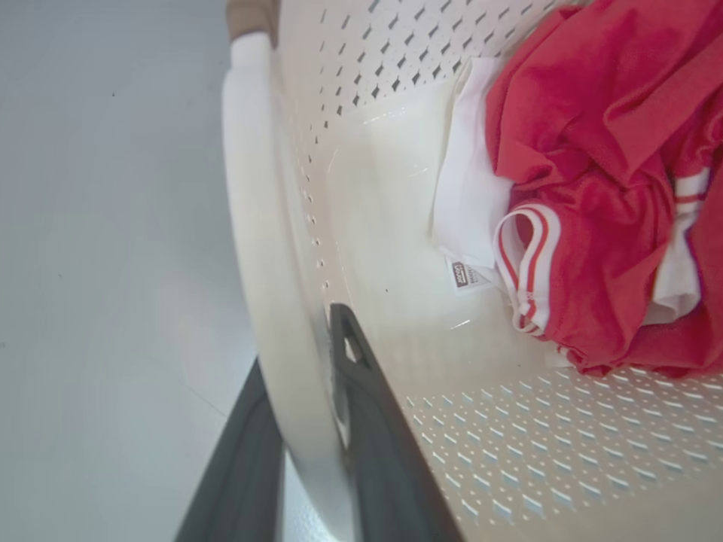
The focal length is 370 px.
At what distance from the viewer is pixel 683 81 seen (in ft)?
0.496

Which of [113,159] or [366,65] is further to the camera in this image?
[113,159]

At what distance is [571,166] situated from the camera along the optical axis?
0.194 metres

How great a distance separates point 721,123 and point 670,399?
12.9 cm

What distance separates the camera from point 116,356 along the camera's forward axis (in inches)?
8.35

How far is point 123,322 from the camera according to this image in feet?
0.691

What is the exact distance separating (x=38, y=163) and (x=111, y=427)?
0.551ft

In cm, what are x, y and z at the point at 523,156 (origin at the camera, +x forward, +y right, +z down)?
(19.8, 8.4, -6.0)

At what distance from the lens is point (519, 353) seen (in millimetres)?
234

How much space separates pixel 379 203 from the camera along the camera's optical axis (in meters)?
0.218

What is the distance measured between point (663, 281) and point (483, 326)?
90 mm

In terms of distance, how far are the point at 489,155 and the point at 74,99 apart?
0.243 metres

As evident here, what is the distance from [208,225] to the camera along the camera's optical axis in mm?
212

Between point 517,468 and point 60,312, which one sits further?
point 60,312

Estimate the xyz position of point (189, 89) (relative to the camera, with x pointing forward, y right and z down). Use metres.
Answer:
(0.200, -0.100, -0.107)

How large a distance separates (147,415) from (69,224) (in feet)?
0.417

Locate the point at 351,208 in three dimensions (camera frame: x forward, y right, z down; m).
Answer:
(0.215, -0.007, -0.037)

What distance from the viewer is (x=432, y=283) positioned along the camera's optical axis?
230 mm

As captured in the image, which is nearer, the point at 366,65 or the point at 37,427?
the point at 366,65

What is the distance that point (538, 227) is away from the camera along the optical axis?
0.198 metres

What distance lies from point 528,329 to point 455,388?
54 mm
